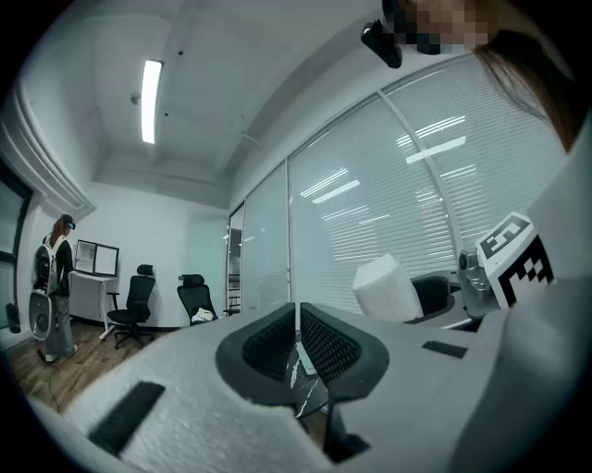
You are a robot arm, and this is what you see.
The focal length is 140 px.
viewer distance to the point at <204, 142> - 2.26 m.
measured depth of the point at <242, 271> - 1.91 m.
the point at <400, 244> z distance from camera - 0.62 m.
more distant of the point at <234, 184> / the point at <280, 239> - The point at <234, 184>.
